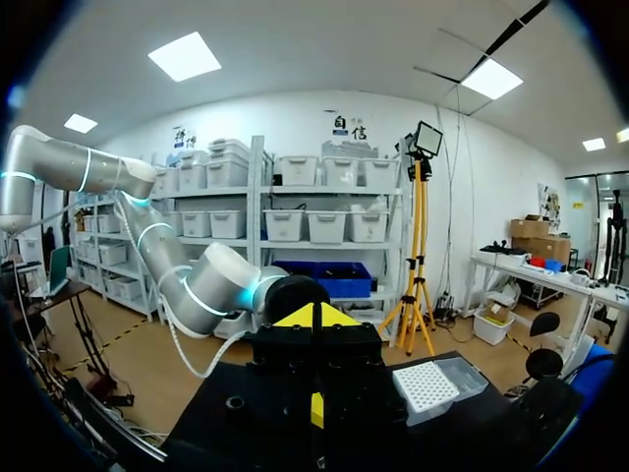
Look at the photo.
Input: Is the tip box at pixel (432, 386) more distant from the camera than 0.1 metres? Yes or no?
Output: Yes
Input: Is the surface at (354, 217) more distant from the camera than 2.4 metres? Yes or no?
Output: No
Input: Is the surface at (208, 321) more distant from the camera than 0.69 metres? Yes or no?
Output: No
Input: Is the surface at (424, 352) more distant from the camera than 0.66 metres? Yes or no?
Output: Yes
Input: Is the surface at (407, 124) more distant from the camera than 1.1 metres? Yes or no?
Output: Yes
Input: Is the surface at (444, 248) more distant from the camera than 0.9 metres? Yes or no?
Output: Yes
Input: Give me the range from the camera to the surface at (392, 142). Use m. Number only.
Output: 2.03
